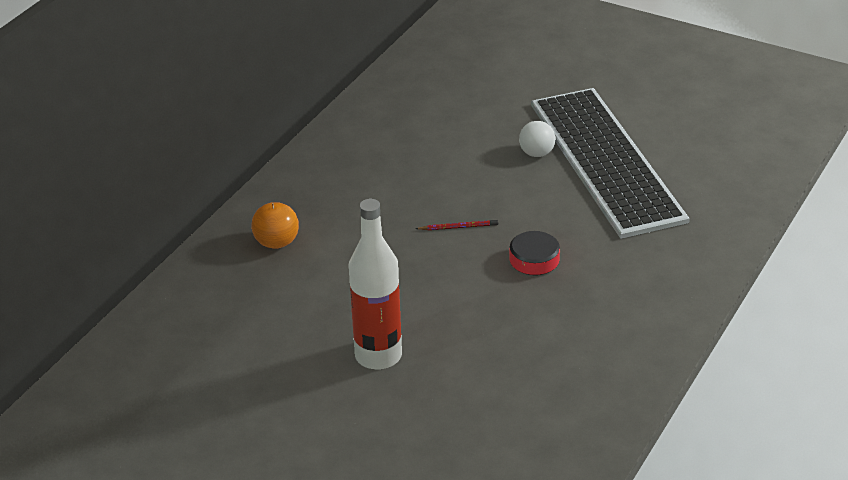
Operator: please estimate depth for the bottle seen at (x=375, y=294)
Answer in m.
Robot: around 2.47 m
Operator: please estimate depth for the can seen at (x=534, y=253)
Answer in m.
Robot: around 2.72 m
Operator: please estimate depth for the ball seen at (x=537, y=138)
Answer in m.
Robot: around 2.95 m
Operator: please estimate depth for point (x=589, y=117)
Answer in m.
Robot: around 3.06 m
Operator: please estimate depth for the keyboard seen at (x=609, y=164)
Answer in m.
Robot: around 2.94 m
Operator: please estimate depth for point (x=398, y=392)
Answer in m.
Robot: around 2.52 m
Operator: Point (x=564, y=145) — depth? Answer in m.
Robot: around 3.00 m
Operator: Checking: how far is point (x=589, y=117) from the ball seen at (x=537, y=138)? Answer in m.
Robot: around 0.16 m
